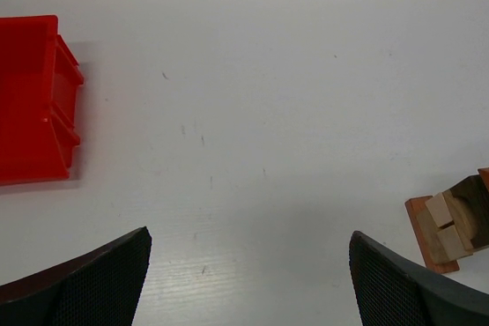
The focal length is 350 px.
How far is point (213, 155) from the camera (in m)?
0.422
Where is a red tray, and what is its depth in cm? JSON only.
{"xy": [30, 75], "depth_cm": 44.3}
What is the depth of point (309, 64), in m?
0.479
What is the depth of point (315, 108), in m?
0.454
